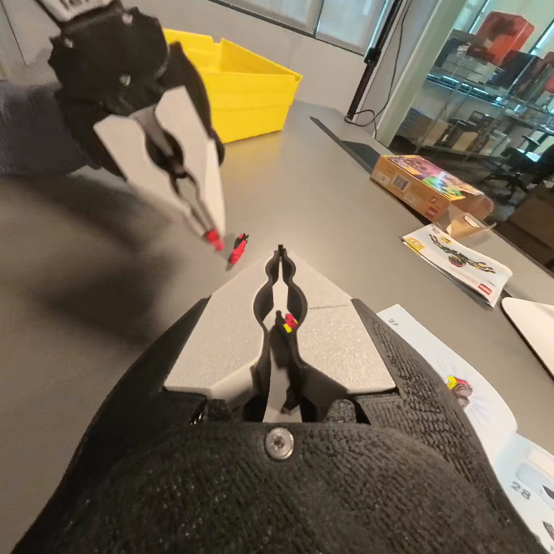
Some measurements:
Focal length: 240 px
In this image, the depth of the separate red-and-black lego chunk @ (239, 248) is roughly 24.1 cm.
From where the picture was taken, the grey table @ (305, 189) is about 38.7 cm away.
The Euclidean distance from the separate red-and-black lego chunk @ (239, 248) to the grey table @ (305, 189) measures 20.2 cm.
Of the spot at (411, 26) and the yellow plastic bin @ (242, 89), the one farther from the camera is the spot at (411, 26).
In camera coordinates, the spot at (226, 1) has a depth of 207.3 cm.
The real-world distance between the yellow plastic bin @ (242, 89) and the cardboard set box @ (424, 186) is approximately 33.3 cm.
